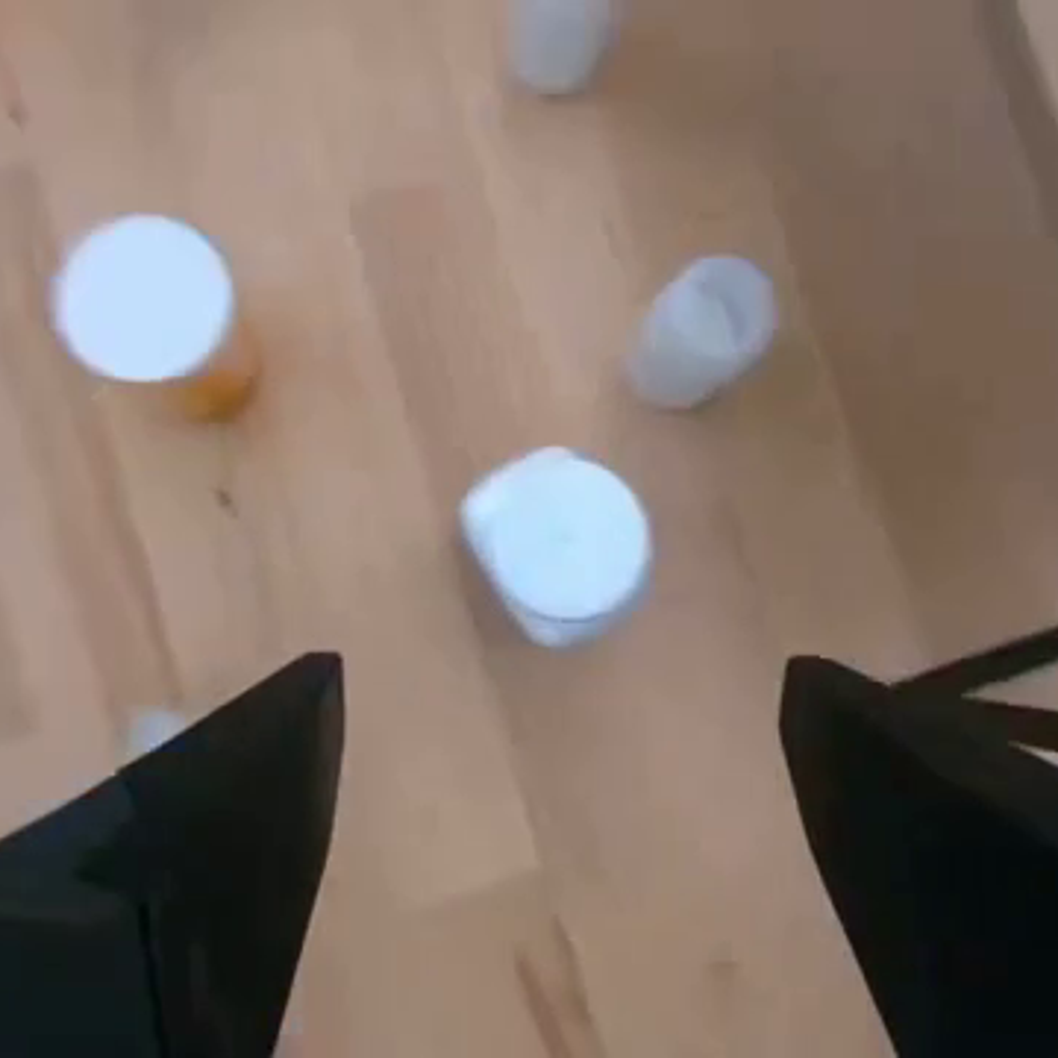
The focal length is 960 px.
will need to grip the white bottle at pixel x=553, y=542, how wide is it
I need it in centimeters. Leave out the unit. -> 4.1
